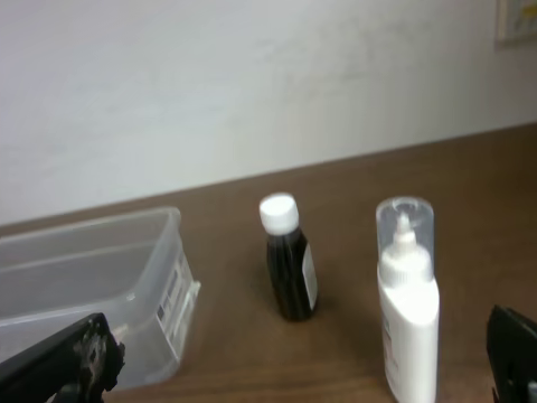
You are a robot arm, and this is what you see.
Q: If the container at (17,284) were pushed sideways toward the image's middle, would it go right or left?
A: Right.
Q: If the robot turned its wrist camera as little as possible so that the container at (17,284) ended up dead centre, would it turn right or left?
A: Left.
